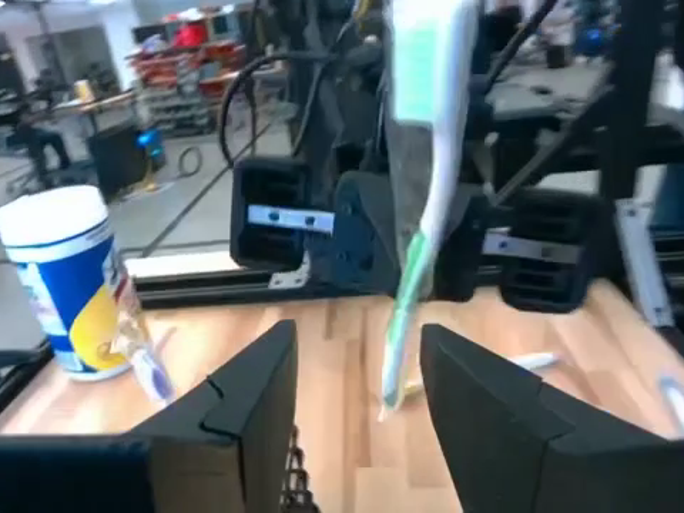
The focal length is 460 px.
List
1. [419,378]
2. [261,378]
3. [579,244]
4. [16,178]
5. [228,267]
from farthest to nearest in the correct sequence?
[16,178] → [228,267] → [419,378] → [579,244] → [261,378]

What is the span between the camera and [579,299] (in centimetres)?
25.7

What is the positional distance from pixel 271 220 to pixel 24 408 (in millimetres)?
451

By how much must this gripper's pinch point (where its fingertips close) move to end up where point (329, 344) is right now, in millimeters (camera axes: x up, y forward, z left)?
(-85, 443, 19)

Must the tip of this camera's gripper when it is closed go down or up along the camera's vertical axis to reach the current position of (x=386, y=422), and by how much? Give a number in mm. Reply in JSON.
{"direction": "down", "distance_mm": 136}

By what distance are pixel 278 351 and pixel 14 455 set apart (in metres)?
0.055

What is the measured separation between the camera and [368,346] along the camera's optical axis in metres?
0.539

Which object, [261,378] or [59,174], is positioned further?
[59,174]

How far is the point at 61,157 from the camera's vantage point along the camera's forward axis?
3.735 m

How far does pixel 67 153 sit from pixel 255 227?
4.233 metres

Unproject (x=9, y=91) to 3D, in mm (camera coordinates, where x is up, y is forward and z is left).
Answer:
(1241, 3318, 2507)

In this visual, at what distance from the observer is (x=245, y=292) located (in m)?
0.653

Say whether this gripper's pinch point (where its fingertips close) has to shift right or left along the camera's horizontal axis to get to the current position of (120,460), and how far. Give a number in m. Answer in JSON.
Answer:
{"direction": "left", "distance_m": 0.021}

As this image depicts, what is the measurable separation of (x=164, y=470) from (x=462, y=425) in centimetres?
6.1

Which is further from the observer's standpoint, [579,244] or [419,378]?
[419,378]

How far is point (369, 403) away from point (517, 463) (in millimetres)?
408

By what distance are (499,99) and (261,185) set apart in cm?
85.3

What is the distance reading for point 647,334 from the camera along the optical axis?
492mm

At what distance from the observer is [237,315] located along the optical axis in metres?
0.633

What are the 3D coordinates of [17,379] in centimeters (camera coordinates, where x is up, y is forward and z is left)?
(-14.9, 53.2, 39.3)

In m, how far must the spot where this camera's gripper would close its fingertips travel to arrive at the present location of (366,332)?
0.459

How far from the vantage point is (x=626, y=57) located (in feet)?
1.547

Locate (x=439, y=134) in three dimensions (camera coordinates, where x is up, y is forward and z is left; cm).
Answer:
(3.9, 15.0, -3.1)

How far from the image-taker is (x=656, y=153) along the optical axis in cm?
83.0

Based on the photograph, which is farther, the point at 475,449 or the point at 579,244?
the point at 579,244

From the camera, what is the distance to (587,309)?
1.774 ft

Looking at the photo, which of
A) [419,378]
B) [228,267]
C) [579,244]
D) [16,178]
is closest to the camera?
[579,244]
